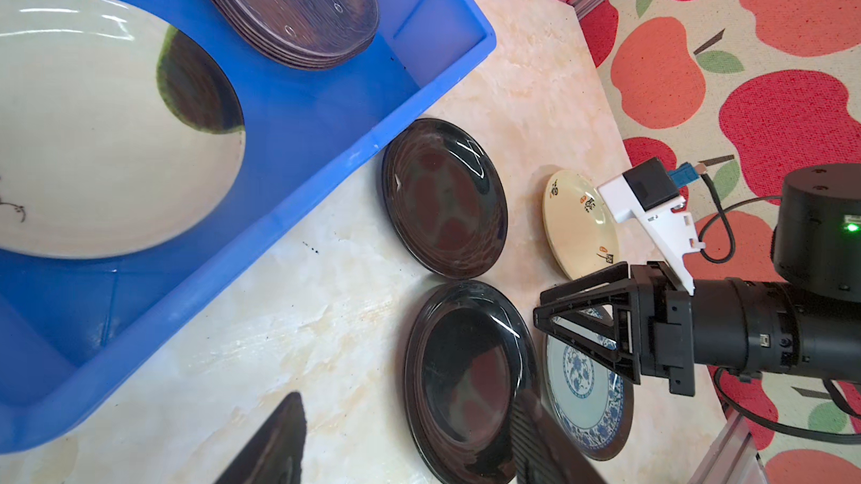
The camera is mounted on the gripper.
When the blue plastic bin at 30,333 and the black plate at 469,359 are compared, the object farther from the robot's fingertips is the black plate.
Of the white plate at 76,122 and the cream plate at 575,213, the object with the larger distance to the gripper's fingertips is the cream plate.
